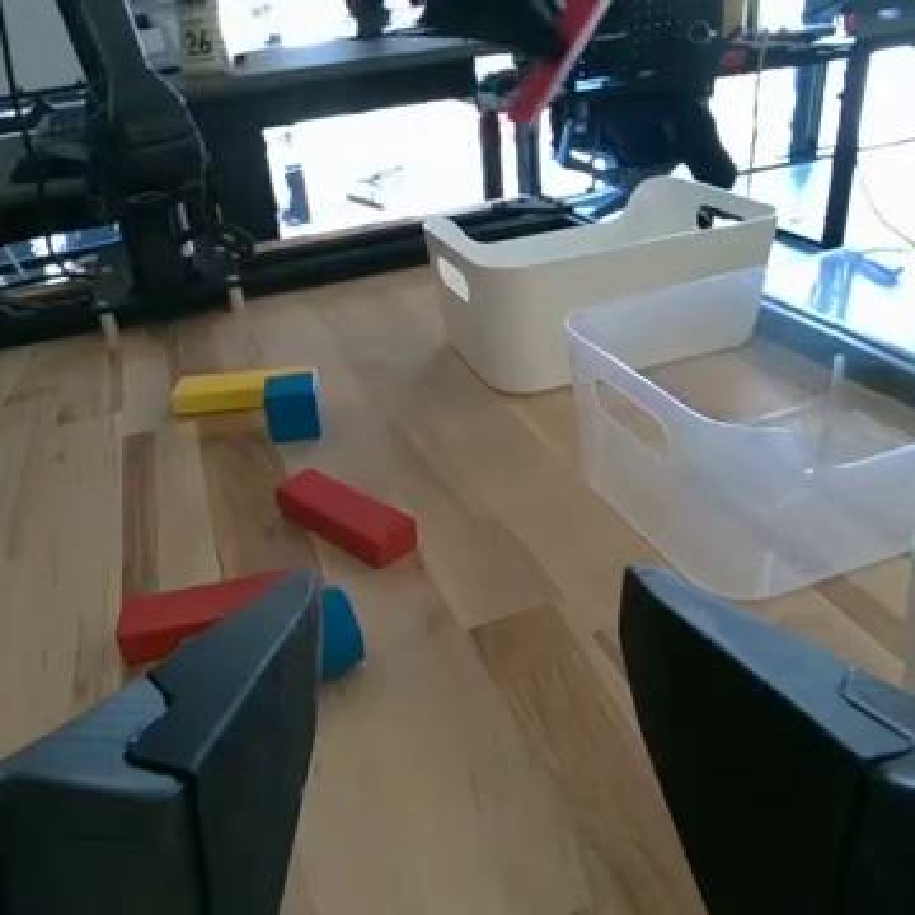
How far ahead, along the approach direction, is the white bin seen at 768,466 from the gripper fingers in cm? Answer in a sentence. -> The gripper's remaining advance to be level with the white bin seen at 768,466 is 17.2 cm.
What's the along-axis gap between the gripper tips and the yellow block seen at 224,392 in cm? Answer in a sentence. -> Ignoring sideways offset, the yellow block seen at 224,392 is ahead of the fingertips along the tool axis by 40.2 cm.
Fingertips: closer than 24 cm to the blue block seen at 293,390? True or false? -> False.
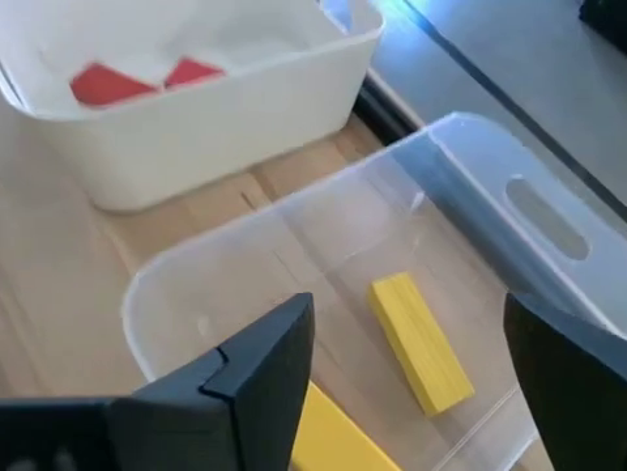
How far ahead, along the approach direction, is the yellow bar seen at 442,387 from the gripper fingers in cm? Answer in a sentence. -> The gripper's remaining advance to be level with the yellow bar seen at 442,387 is 7.4 cm.
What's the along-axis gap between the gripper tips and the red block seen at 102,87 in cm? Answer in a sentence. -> Ignoring sideways offset, the red block seen at 102,87 is ahead of the fingertips along the tool axis by 18.6 cm.
